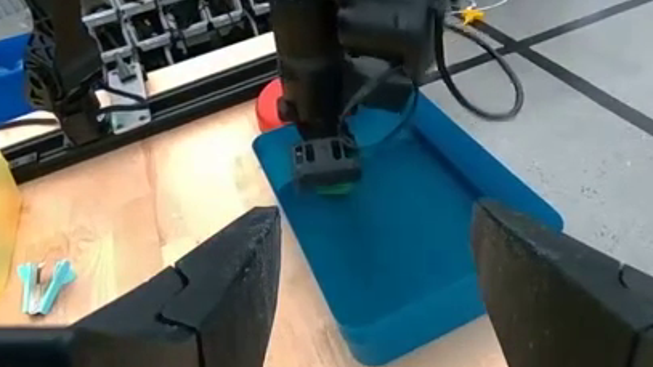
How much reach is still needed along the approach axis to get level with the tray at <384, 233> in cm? 33.2
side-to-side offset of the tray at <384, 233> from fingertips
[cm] 4.6 right
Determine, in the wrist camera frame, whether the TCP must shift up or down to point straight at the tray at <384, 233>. down
